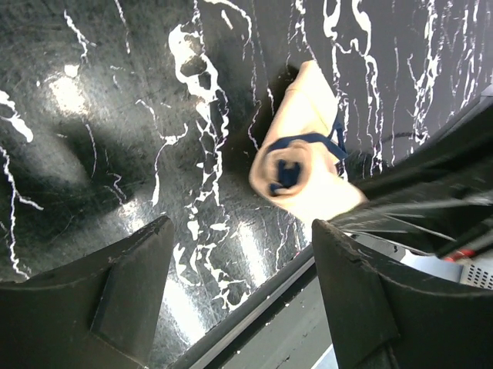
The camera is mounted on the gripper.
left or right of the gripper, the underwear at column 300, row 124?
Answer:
Right
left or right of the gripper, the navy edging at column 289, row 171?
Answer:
Right
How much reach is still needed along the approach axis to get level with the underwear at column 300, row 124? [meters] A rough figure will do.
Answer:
0.09 m
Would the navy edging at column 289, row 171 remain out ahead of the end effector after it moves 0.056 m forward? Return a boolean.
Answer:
False
